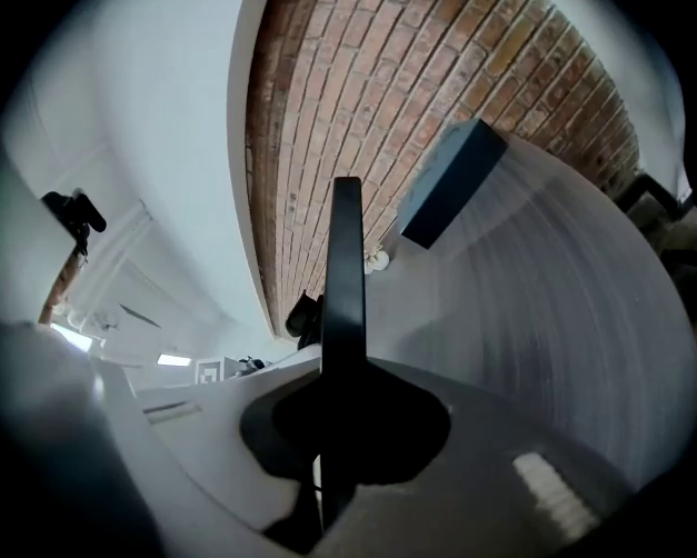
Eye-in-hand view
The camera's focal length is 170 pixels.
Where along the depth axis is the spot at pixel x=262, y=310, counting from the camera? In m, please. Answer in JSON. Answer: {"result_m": 1.95}
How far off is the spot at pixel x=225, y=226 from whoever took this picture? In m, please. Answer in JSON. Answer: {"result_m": 0.76}
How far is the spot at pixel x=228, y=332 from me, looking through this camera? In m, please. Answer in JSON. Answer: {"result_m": 3.65}
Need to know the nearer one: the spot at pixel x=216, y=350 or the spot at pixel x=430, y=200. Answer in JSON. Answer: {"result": "spot at pixel x=430, y=200"}
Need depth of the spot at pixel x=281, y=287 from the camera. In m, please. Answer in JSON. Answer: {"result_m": 1.49}
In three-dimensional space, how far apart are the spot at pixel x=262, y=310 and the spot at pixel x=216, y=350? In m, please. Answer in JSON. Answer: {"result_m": 2.97}
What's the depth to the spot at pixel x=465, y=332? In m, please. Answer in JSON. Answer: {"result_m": 0.16}
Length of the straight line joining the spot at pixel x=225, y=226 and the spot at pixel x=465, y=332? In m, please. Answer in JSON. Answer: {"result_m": 1.05}
